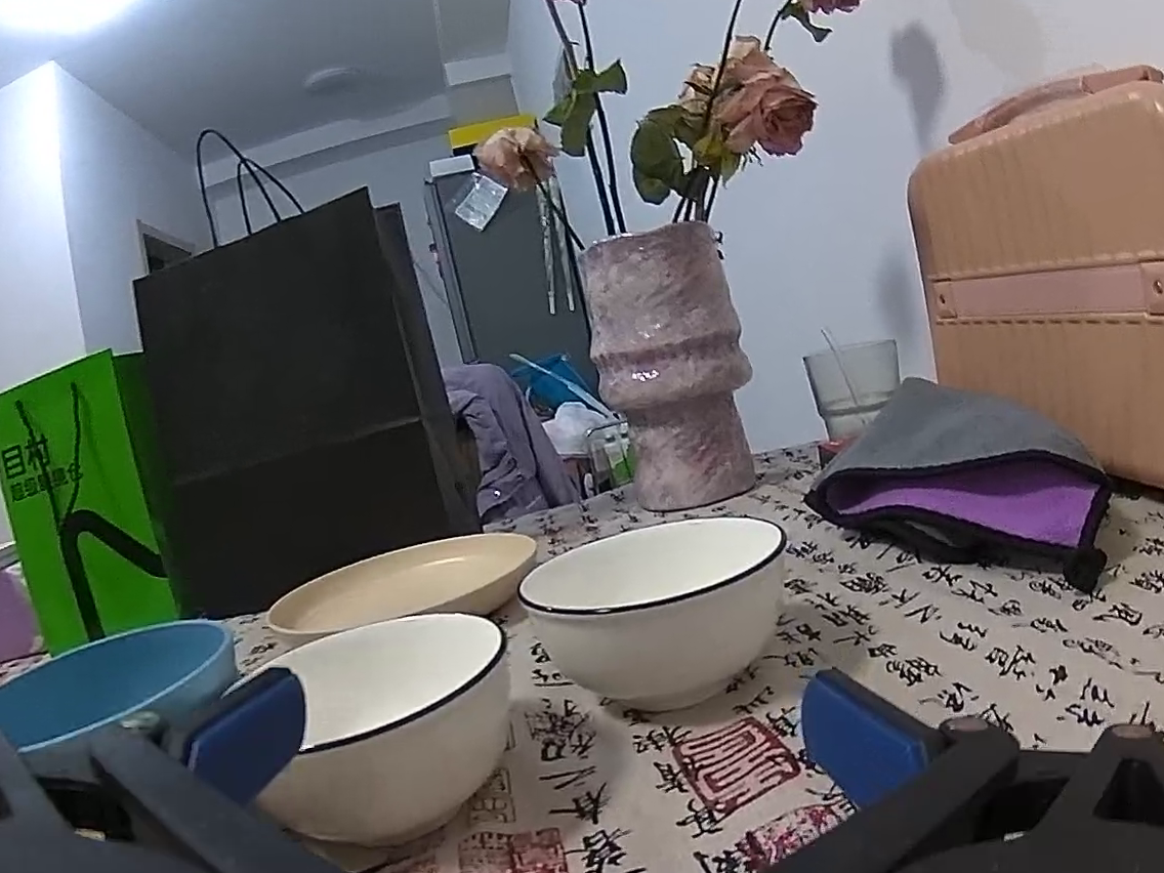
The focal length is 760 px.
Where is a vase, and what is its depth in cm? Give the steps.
Position in the image: (669, 360)
Edges: (600, 386), (741, 349)
Apparent span = √((741 - 600)² + (386 - 349)²) = 146 px
Physical span ≈ 13.1 cm
Depth = focal length × physical span / apparent span = 760 × 13.1 / 146 = 68.2 cm
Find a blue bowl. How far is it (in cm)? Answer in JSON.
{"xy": [38, 720], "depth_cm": 31.5}
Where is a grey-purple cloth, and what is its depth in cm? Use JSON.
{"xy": [954, 474], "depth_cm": 38.6}
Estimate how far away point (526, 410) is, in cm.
142.9
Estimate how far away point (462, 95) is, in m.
3.826
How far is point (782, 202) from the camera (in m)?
1.166
